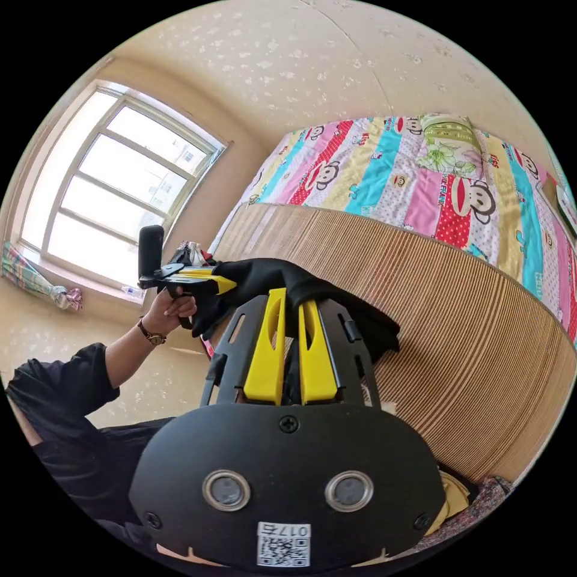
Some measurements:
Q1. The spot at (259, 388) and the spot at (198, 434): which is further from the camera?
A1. The spot at (259, 388).

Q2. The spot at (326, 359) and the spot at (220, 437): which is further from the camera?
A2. The spot at (326, 359).

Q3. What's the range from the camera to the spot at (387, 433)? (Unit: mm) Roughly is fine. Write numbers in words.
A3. Thirty-nine millimetres.

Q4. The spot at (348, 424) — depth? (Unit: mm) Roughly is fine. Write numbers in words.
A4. Forty-three millimetres.

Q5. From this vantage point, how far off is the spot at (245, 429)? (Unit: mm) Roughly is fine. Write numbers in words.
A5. Forty-two millimetres.

